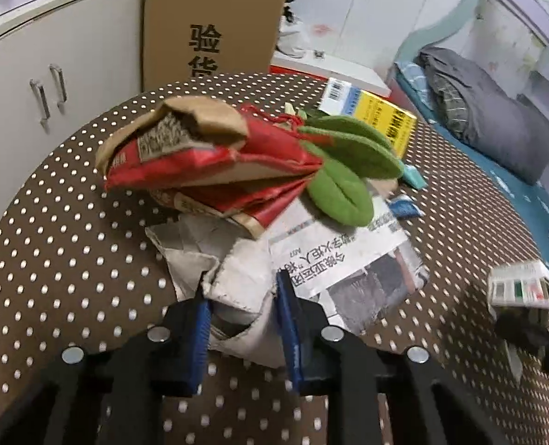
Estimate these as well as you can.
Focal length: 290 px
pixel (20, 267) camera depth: 11.2 cm.
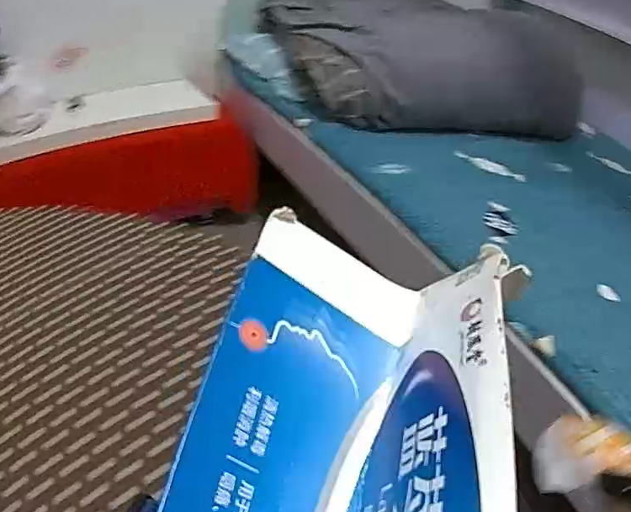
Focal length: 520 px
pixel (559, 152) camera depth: 137.2 cm.
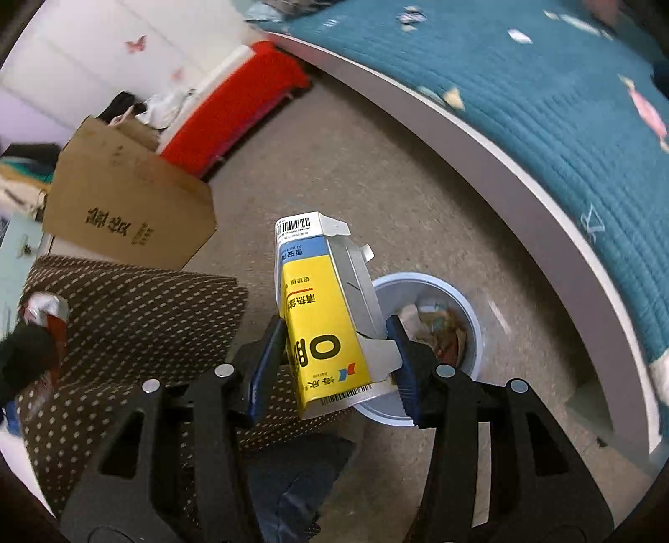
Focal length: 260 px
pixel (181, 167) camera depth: 109.2 cm.
